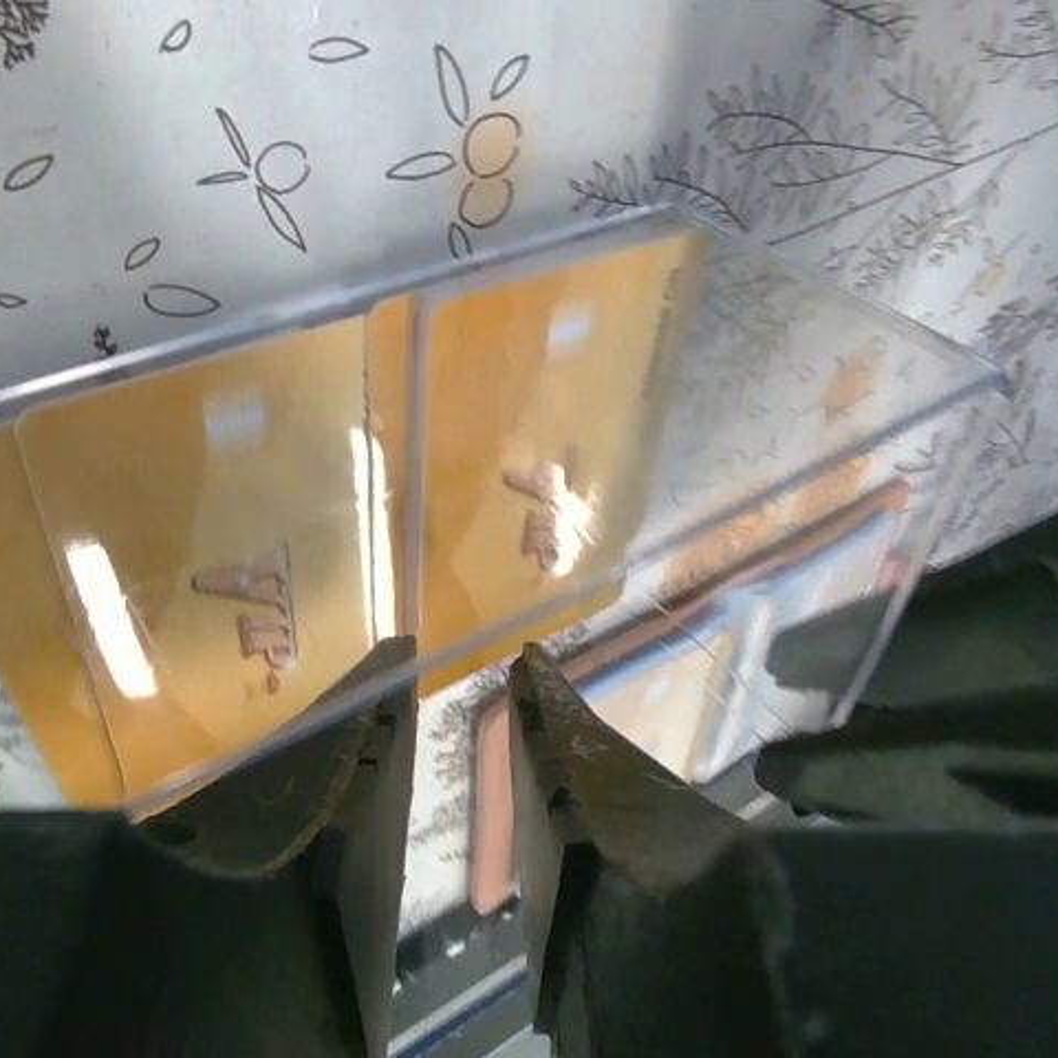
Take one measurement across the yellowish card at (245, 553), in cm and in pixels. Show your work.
Actual size ≈ 5.1 cm
Opposite edges: (71, 605), (386, 512)
Size in pixels = √((386 − 71)² + (605 − 512)²) = 328 px
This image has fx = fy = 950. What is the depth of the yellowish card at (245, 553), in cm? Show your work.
Depth = focal length × actual size ÷ size in pixels = 950 × 5.1 ÷ 328 = 14.8 cm
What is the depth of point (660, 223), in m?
0.159
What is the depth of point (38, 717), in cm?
14.1
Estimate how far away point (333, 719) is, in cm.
10.5
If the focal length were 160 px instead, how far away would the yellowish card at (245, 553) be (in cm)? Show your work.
Depth = focal length × actual size ÷ size in pixels = 160 × 5.1 ÷ 328 = 2.5 cm
